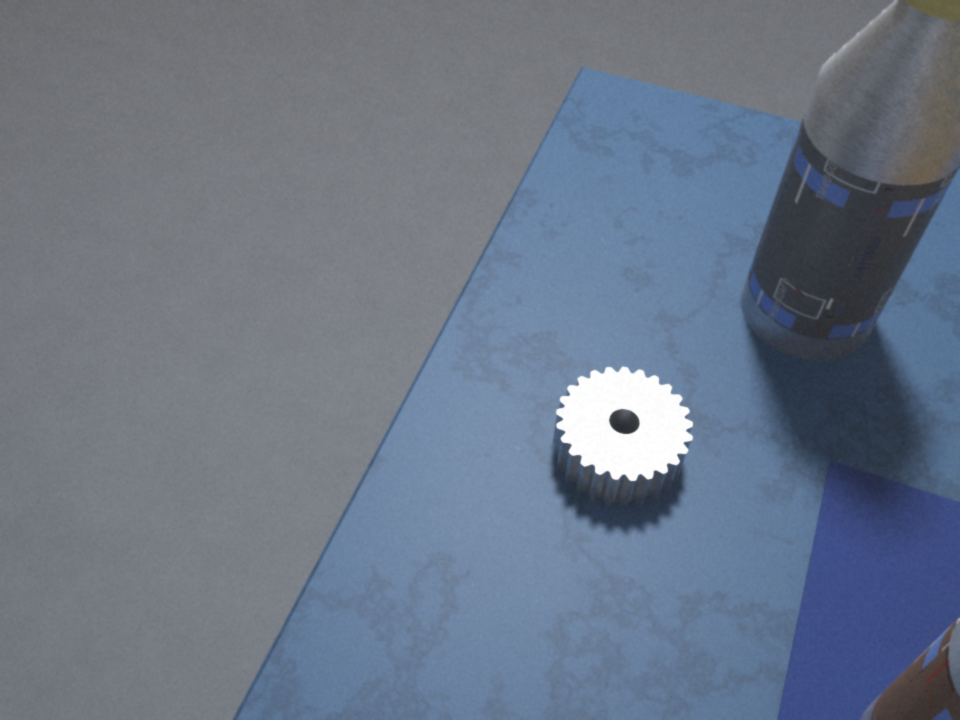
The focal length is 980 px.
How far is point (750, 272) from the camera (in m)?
0.442
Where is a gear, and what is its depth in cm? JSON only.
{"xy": [612, 453], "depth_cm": 37.9}
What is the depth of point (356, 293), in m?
1.632
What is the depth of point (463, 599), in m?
0.364
